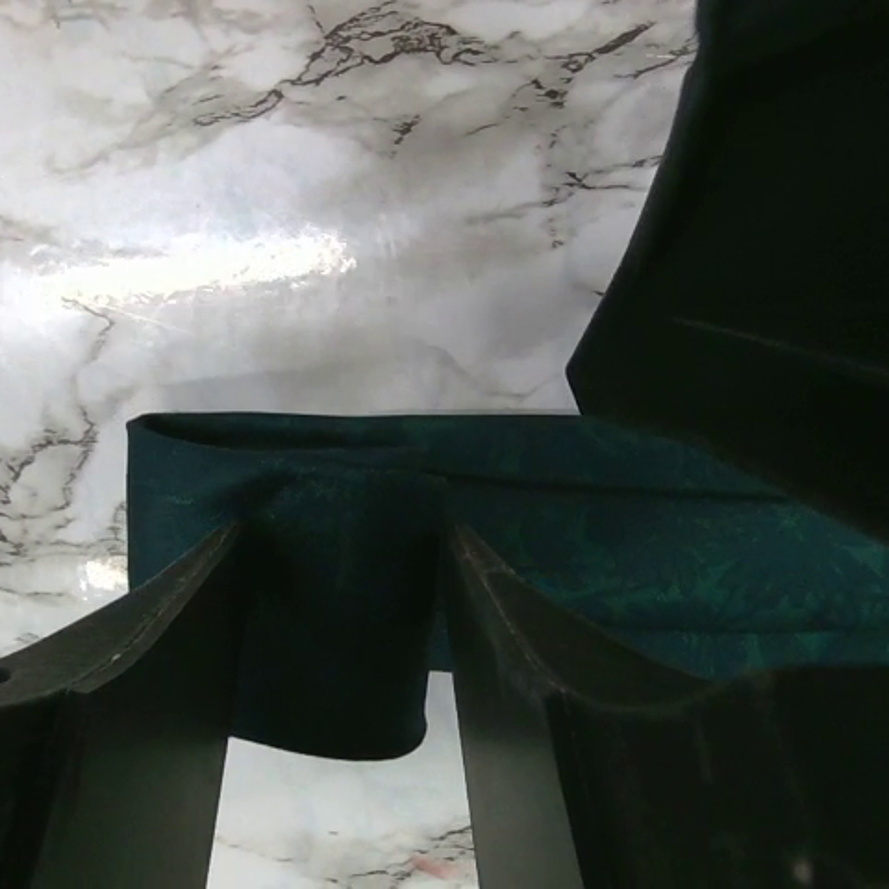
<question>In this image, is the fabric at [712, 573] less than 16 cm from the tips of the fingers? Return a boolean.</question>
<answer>True</answer>
